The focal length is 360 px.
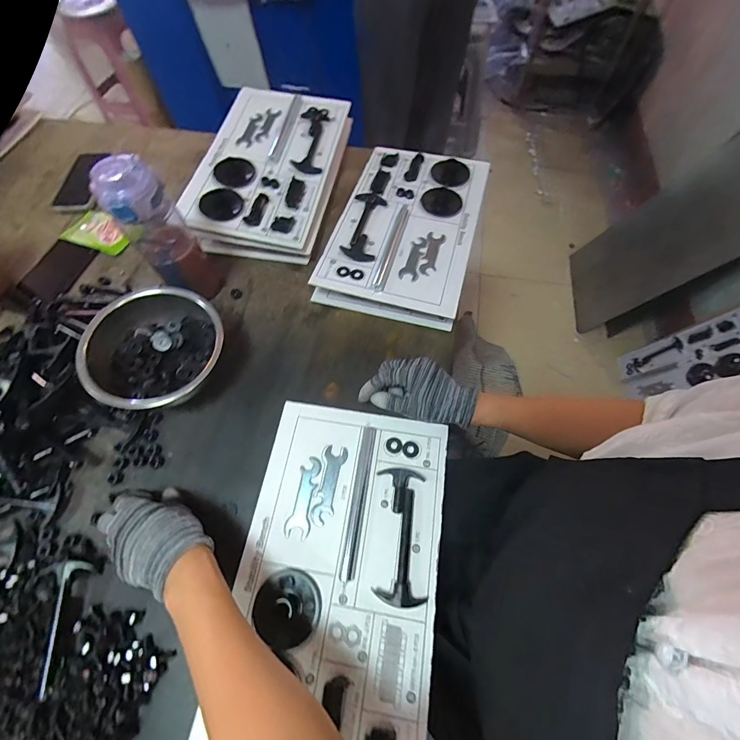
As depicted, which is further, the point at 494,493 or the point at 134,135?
the point at 134,135

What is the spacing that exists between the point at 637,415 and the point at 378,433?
0.30 metres

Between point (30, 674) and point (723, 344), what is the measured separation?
1.56m

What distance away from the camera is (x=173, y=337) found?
525mm

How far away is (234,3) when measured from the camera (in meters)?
1.19

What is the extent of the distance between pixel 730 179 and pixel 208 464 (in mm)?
1572

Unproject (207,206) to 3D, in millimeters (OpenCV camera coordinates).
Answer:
(-271, -272, 592)

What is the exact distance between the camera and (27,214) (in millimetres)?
680

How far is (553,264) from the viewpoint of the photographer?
152.5 centimetres

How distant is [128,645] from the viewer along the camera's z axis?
37.5cm

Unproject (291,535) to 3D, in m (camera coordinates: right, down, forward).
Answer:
(-0.093, 0.196, 0.421)

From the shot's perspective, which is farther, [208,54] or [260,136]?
[208,54]

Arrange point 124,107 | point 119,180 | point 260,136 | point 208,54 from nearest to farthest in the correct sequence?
point 119,180 → point 260,136 → point 208,54 → point 124,107

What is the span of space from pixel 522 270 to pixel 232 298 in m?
1.32

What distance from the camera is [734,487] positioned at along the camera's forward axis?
0.643ft

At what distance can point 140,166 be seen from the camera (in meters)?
0.42

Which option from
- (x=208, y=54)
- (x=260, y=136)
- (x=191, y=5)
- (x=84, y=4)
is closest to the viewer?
(x=260, y=136)

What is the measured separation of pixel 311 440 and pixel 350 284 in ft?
0.78

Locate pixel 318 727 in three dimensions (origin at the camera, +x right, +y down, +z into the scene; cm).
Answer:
(-3.9, 27.2, 27.1)

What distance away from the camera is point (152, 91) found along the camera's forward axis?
1.52 m

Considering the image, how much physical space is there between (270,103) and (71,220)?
0.44m

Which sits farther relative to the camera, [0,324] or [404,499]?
[0,324]

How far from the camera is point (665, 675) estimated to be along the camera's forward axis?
16.7 cm
